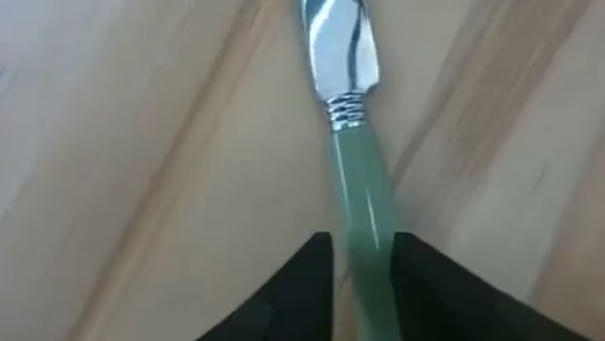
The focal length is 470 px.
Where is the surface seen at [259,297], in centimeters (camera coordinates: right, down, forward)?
(-0.7, 1.9, 7.3)

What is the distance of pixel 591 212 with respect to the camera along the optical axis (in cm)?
11.9

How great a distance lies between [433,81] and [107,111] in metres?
0.088

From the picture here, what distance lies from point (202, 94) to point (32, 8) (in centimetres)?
5.5

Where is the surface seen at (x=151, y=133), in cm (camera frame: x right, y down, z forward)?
(-4.0, -1.0, 12.8)

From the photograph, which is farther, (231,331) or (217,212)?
(217,212)

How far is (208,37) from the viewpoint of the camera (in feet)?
0.427

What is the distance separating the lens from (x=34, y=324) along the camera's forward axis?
0.124 meters

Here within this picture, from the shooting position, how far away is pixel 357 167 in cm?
12.0

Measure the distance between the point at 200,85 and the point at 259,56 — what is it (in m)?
0.018

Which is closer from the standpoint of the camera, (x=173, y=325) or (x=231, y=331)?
(x=231, y=331)

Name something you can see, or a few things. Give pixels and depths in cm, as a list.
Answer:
- green-handled knife (348,122): 12.1 cm

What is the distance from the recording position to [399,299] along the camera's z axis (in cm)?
9.4

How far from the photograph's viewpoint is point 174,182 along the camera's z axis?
126mm

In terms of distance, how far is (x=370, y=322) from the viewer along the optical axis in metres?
0.117

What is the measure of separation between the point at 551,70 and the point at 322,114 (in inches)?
2.46

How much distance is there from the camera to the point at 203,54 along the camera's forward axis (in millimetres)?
130
